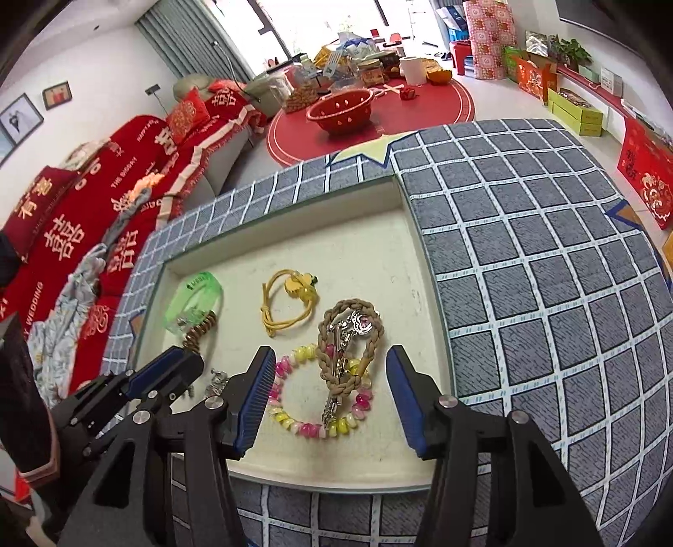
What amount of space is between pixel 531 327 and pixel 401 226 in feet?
0.42

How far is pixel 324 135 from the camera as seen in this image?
1.979 feet

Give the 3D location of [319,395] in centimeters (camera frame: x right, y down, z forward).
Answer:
(-0.7, 7.0, 15.7)

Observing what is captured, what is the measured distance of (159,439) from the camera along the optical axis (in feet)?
0.20

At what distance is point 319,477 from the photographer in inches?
5.09

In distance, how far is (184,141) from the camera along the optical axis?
4.797ft

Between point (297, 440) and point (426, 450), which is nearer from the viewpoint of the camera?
point (426, 450)

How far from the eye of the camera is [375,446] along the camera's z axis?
0.13 m

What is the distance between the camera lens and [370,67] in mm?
658

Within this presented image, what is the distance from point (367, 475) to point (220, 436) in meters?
0.10

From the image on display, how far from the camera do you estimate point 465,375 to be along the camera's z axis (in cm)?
13.1

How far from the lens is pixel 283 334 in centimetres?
19.2

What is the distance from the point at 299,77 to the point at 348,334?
4.022 ft

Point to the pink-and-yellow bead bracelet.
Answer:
(319, 399)

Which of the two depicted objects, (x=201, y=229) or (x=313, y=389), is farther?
(x=201, y=229)

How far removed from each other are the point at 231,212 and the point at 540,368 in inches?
14.89

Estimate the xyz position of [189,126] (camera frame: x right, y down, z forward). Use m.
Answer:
(-1.079, -1.239, 1.490)

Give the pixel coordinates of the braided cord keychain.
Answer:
[351, 336]

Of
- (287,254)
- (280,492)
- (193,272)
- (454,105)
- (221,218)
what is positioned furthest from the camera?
(454,105)
